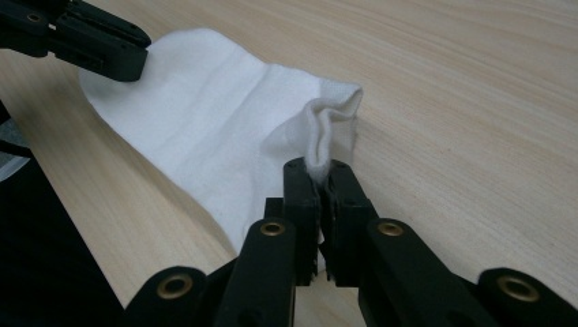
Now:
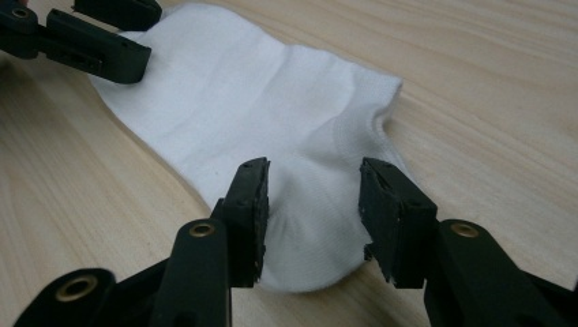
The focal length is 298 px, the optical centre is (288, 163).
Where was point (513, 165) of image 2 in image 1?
[574, 111]
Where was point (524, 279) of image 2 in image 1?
on the gripper
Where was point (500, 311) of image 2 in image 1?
on the gripper
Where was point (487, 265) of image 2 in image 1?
on the gripper
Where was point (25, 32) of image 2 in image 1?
on the gripper
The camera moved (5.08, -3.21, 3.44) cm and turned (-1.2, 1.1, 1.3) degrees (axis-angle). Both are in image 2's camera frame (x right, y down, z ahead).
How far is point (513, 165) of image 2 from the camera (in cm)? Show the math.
Match in image 1: (574, 111)
Lens distortion: small
Without the rotation = (574, 111) rotated by (1.2, -1.1, -1.3) degrees = (563, 99)
Disparity in y = 99 - 165 = -66 px
Pixels from centre = 99 - 163 = -64 px
Depth = (focal length * move down - pixels from centre * move ahead) / disparity = (298 * (-3.21) - (-64) * 3.44) / (-66) = (-956.58 - (-220.16)) / (-66) = -736.42 / (-66) = 11.2 cm
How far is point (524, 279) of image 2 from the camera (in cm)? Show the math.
Match in image 1: it moves with the camera, so can't triangulate
Depth ≈ 5.3 cm
